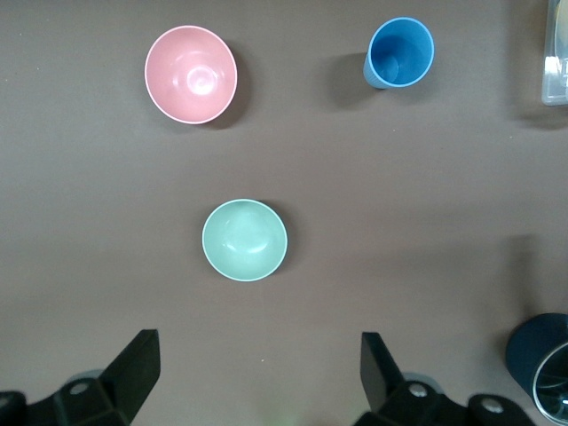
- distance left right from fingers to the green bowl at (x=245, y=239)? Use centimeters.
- To be in line with the green bowl at (x=245, y=239), the fingertips should slide 5.6cm to the left.
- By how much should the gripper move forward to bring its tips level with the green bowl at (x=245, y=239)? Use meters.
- The remaining forward travel before the fingers are even with the green bowl at (x=245, y=239) is 0.434m.
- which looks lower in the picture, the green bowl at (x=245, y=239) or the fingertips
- The fingertips are lower in the picture.
